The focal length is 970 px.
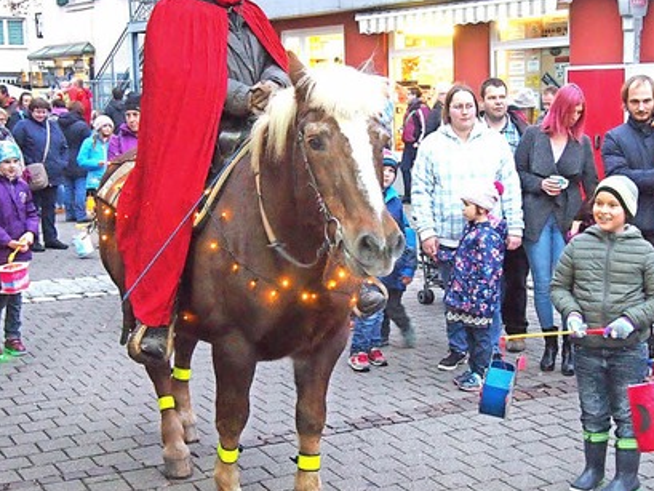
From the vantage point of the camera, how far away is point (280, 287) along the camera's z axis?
450 cm

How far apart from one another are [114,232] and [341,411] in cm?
195

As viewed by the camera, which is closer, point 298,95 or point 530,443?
point 298,95

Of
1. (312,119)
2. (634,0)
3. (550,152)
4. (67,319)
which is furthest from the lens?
(634,0)

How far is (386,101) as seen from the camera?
13.7 feet

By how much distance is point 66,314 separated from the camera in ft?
33.1

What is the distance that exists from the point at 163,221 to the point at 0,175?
4050 millimetres

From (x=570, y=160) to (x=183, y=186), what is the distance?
361 cm

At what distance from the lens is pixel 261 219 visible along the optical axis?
4552mm

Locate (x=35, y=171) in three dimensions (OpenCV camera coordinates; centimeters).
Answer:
(-399, -102, 1365)

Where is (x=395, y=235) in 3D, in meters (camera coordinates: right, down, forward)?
(0.28, -0.04, 3.88)

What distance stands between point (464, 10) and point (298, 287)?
1219 cm

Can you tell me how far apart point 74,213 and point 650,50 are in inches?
389

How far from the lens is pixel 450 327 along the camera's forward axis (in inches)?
288

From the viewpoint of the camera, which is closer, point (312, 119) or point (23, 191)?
point (312, 119)

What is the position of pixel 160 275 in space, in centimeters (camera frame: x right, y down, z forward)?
(-81, 15, 483)

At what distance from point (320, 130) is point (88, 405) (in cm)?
369

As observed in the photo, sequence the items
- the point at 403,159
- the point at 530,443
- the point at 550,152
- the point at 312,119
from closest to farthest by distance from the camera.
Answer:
the point at 312,119 → the point at 530,443 → the point at 550,152 → the point at 403,159

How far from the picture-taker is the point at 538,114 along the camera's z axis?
1500 centimetres

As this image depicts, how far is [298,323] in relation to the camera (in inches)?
181

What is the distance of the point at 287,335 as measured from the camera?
463 cm

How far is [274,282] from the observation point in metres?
4.51

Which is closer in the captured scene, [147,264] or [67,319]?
[147,264]
